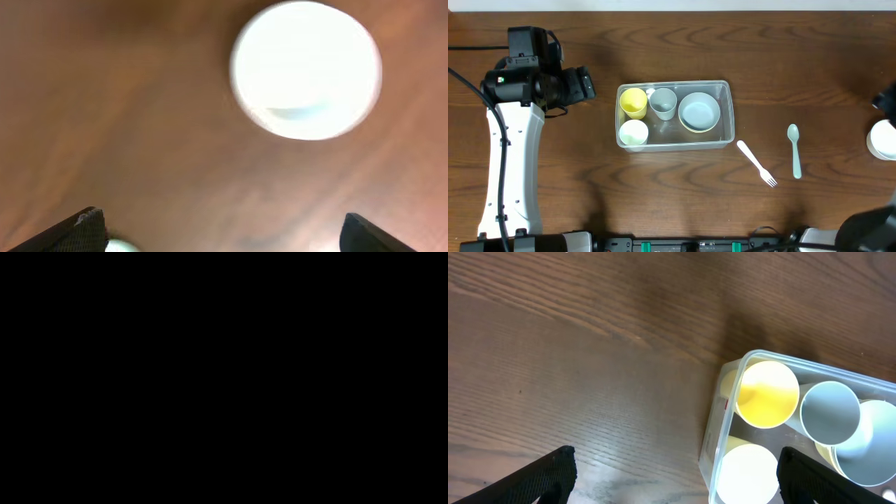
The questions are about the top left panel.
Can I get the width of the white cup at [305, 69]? 15.6 centimetres
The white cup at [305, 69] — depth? 30.1 centimetres
